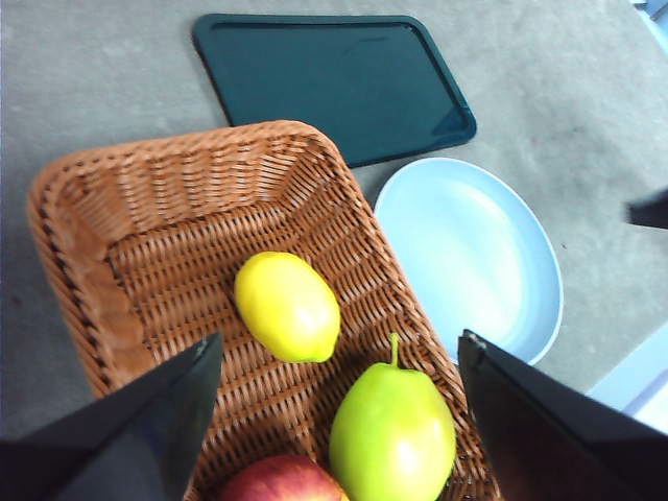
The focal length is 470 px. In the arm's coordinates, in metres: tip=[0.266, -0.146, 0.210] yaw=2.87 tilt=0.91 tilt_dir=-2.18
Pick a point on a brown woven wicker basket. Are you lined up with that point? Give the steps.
Brown woven wicker basket: pixel (147, 227)
Going straight down, the gripper lands at: (219, 431)
Error right in the image: about -0.064 m
Error up in the image: about 0.124 m
Image right, in the arm's axes = (cos(yaw), sin(yaw)) = (cos(2.87), sin(2.87)) = (-0.963, 0.268)
Image up, in the arm's axes = (-sin(yaw), cos(yaw)) = (-0.268, -0.963)
Move = error right * image right + error up * image up = -0.064 * (-0.963, 0.268) + 0.124 * (-0.268, -0.963) = (0.028, -0.137) m
Target = tip + move = (0.266, -0.146) + (0.028, -0.137) = (0.294, -0.283) m
Length of the move = sqrt(0.028^2 + (-0.137)^2) = 0.140 m
Lined up (within 0.02 m)? 0.140 >= 0.02, so no
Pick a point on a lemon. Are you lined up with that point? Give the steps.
Lemon: pixel (286, 303)
Going straight down, the gripper lands at: (219, 431)
Error right in the image: about 0.021 m
Error up in the image: about 0.066 m
Image right, in the arm's axes = (cos(yaw), sin(yaw)) = (cos(2.87), sin(2.87)) = (-0.963, 0.268)
Image up, in the arm's axes = (-sin(yaw), cos(yaw)) = (-0.268, -0.963)
Move = error right * image right + error up * image up = 0.021 * (-0.963, 0.268) + 0.066 * (-0.268, -0.963) = (-0.038, -0.058) m
Target = tip + move = (0.266, -0.146) + (-0.038, -0.058) = (0.228, -0.204) m
Length of the move = sqrt((-0.038)^2 + (-0.058)^2) = 0.069 m
Lined up (within 0.02 m)? 0.069 >= 0.02, so no
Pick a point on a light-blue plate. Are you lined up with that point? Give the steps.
Light-blue plate: pixel (474, 251)
Going straight down, the gripper lands at: (219, 431)
Error right in the image: about 0.221 m
Error up in the image: about 0.172 m
Image right, in the arm's axes = (cos(yaw), sin(yaw)) = (cos(2.87), sin(2.87)) = (-0.963, 0.268)
Image up, in the arm's axes = (-sin(yaw), cos(yaw)) = (-0.268, -0.963)
Move = error right * image right + error up * image up = 0.221 * (-0.963, 0.268) + 0.172 * (-0.268, -0.963) = (-0.259, -0.106) m
Target = tip + move = (0.266, -0.146) + (-0.259, -0.106) = (0.007, -0.252) m
Length of the move = sqrt((-0.259)^2 + (-0.106)^2) = 0.280 m
Lined up (within 0.02 m)? 0.280 >= 0.02, so no
